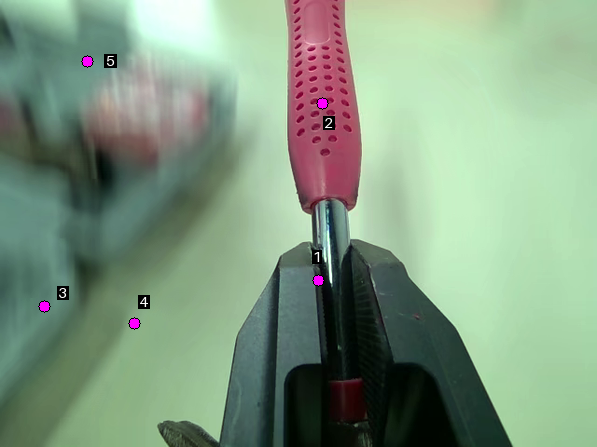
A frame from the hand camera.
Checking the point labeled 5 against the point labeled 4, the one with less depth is the point labeled 4.
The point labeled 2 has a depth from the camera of 11.1 centimetres.
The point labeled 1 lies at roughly 7.3 centimetres from the camera.
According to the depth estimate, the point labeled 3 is 12.3 centimetres from the camera.
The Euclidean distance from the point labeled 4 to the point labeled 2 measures 10.2 centimetres.
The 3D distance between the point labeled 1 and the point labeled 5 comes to 20.0 centimetres.
